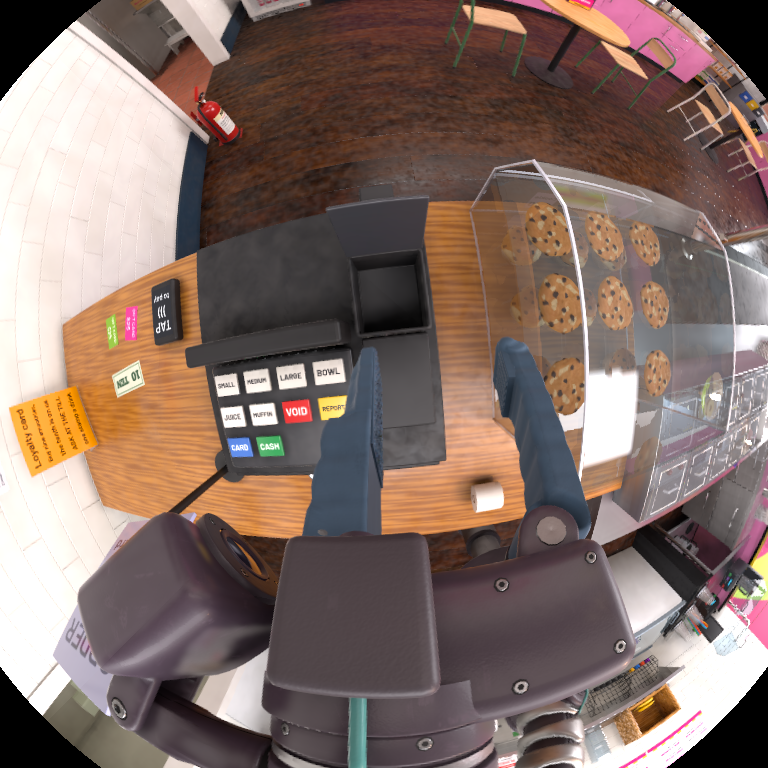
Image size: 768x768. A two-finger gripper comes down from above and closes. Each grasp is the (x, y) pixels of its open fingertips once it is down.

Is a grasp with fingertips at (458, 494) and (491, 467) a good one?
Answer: No

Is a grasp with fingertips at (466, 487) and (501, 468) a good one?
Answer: No

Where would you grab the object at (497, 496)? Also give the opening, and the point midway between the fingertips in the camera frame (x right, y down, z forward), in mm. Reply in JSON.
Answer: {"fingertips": [[468, 501], [503, 485]], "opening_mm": 77, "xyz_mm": [203, 219, 520]}

